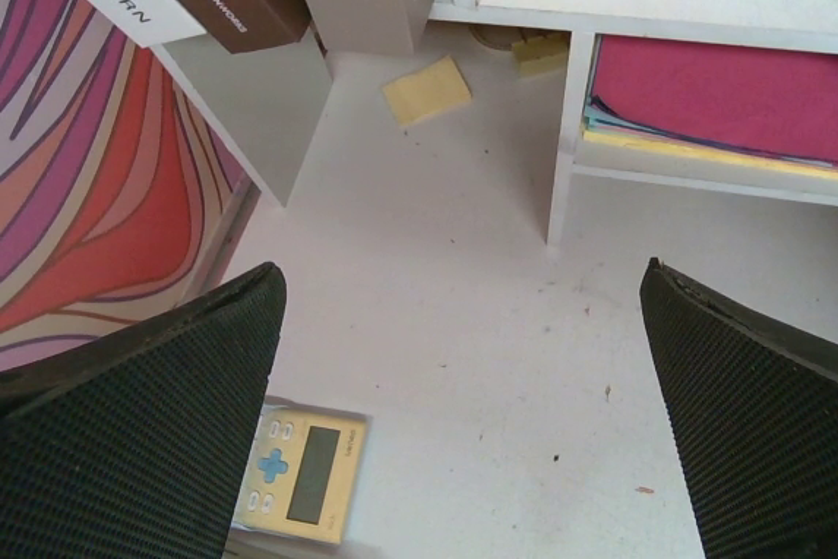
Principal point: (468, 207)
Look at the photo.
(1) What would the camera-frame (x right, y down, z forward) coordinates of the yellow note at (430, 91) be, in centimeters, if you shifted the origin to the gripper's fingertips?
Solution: (-3.5, -13.0, 40.9)
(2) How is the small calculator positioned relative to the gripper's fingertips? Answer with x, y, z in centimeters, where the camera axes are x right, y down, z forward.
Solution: (-11.4, 17.1, 23.7)
